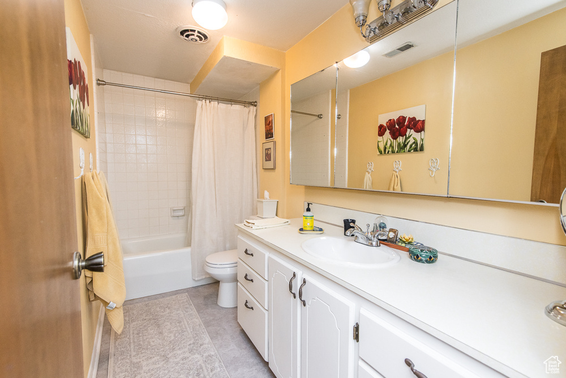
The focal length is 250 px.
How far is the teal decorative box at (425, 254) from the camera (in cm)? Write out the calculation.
Endpoints: (408, 251), (438, 256)
Physical span ≈ 12.9 cm
Apparent span = sqrt((438 - 408)^2 + (256 - 251)^2) = 30 px
Depth = focal length * physical span / apparent span = 250 * 12.9 / 30 = 107.5 cm
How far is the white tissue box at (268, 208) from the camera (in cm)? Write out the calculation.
Endpoints: (256, 208), (276, 208)
Physical span ≈ 17.8 cm
Apparent span = 276 - 256 = 20 px
Depth = focal length * physical span / apparent span = 250 * 17.8 / 20 = 222.5 cm
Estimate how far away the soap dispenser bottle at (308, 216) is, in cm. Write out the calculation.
Endpoints: (308, 202), (308, 230)
Physical span ≈ 18.4 cm
Apparent span = 230 - 202 = 28 px
Depth = focal length * physical span / apparent span = 250 * 18.4 / 28 = 164.3 cm
